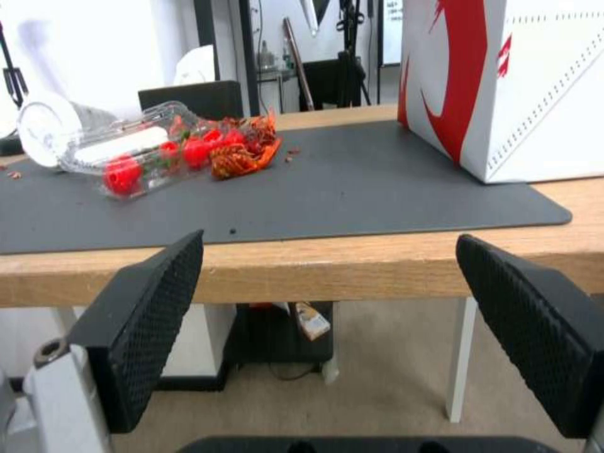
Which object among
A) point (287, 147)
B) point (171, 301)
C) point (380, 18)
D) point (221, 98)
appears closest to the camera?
point (171, 301)

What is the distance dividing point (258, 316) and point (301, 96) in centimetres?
178.6

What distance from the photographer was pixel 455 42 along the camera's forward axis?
28.2 cm

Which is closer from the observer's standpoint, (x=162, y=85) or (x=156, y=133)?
(x=156, y=133)

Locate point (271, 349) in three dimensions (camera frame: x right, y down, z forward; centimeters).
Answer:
(-12.5, 36.8, 122.4)

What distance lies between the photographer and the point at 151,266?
92 millimetres

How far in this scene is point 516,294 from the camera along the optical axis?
8.6cm

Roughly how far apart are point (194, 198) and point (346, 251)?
0.186 m

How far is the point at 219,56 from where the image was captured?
3.305 feet

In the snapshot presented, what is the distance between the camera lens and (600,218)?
196 mm

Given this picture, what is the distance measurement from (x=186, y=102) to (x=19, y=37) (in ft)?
1.760

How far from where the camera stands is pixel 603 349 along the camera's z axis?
64 mm

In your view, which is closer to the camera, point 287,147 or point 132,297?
point 132,297

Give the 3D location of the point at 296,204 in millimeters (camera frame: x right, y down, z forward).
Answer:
(-5, -15, 270)

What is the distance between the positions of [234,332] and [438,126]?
1162 mm

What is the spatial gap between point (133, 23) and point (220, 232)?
74.6 centimetres

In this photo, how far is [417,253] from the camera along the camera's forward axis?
0.188 meters

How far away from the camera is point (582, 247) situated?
171 millimetres

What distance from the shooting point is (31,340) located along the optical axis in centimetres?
114.9

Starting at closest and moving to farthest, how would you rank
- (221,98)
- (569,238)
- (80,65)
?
(569,238), (221,98), (80,65)

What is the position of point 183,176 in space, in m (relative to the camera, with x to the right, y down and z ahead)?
(-0.147, -0.048, 0.374)

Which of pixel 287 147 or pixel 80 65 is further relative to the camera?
pixel 80 65

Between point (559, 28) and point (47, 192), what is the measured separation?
553mm
